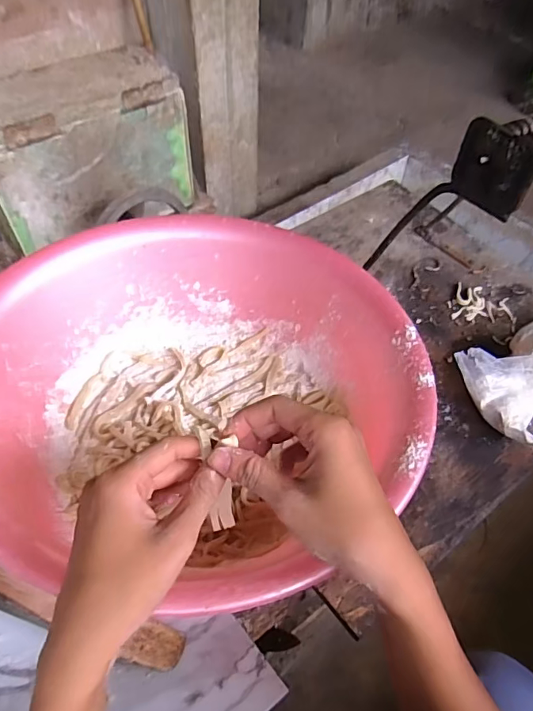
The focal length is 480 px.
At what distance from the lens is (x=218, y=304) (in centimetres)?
58.7

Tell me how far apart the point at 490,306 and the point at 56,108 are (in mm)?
692

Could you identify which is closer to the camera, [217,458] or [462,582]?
[217,458]

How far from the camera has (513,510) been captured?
4.109 ft

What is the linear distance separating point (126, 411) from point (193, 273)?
17.5 centimetres

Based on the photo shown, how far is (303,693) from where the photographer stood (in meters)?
1.004

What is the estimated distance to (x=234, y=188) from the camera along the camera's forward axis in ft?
6.435

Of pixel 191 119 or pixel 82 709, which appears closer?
pixel 82 709

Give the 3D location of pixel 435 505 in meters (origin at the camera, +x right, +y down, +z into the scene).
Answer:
(0.174, 0.154, 0.456)

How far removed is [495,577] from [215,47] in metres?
1.787

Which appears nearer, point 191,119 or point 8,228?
point 8,228

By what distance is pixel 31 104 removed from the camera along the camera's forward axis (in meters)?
0.800

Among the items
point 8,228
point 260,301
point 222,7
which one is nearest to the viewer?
point 260,301

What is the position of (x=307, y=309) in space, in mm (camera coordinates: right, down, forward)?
(49, -47, 552)

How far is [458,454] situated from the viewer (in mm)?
497

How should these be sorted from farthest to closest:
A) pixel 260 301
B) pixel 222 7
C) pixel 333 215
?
pixel 222 7 > pixel 333 215 > pixel 260 301

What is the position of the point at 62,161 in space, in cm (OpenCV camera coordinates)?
(-31.5, -29.4, 83.7)

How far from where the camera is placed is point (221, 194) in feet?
6.356

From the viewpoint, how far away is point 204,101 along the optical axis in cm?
170.8

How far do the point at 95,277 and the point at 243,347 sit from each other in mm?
173

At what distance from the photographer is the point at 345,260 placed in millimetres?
520

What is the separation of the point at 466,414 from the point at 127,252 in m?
0.413

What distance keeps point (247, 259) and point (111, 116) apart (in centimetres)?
44.4
